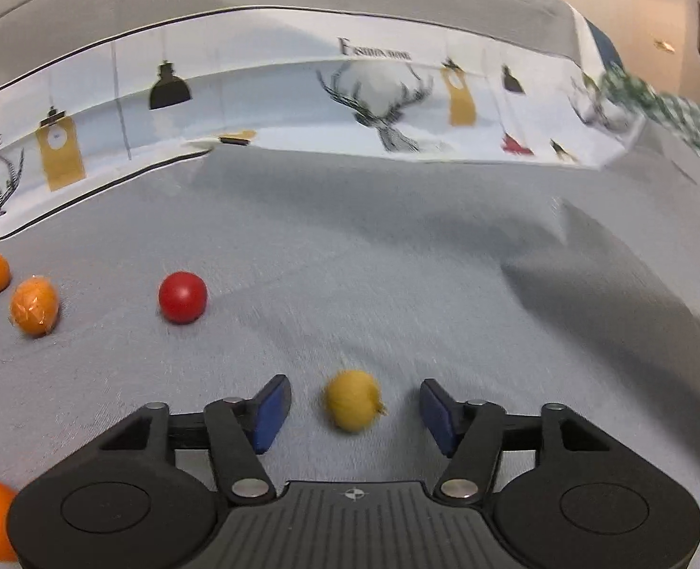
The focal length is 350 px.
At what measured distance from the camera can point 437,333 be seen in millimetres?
190

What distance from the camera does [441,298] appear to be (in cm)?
21.4

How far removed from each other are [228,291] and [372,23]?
1.516 ft

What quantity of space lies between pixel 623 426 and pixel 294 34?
52.9 cm

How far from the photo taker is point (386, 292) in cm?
21.7

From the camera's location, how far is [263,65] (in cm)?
39.2

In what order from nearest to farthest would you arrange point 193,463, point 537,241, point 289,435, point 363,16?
point 193,463
point 289,435
point 537,241
point 363,16

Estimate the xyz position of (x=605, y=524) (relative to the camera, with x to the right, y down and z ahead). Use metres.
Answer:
(0.042, 0.038, 0.036)

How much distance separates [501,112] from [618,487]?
66.6cm

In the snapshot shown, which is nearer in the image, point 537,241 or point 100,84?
point 537,241

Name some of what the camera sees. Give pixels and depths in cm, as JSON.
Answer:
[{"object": "smaller yellow fruit", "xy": [353, 400], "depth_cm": 13.7}, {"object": "red fruit", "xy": [182, 297], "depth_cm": 18.7}]

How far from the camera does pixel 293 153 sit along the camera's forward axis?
31.0 centimetres

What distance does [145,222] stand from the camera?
0.270 m

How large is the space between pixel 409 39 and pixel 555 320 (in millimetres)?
489

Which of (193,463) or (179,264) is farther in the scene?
(179,264)

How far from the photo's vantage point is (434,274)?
0.231 meters

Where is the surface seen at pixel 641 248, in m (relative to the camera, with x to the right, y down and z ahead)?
(0.357, -0.049, 0.325)

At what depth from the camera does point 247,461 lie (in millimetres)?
64
